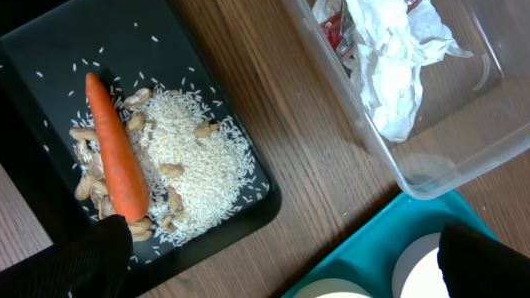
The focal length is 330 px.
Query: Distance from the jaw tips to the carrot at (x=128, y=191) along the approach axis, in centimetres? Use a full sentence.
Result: The forward distance from the fingertips along the approach axis to the carrot at (x=128, y=191) is 15 centimetres.
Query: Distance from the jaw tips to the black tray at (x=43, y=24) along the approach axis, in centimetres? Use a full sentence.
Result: The forward distance from the fingertips along the approach axis to the black tray at (x=43, y=24) is 23 centimetres.
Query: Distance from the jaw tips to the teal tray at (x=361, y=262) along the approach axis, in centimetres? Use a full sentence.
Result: The forward distance from the fingertips along the approach axis to the teal tray at (x=361, y=262) is 16 centimetres.
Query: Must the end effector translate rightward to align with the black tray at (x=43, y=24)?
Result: no
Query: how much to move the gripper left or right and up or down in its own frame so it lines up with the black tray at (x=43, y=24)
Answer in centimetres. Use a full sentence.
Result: The alignment correction needed for the black tray at (x=43, y=24) in the end effector's frame is 22 centimetres left and 2 centimetres up.
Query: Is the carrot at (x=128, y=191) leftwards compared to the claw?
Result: yes
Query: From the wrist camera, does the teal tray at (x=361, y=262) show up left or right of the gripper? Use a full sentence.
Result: To grasp the teal tray at (x=361, y=262), the jaws have to slide right.
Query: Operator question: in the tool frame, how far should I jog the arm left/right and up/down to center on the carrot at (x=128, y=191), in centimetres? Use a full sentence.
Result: The in-plane displacement from the gripper axis to the carrot at (x=128, y=191) amounts to 14 centimetres left and 11 centimetres down.
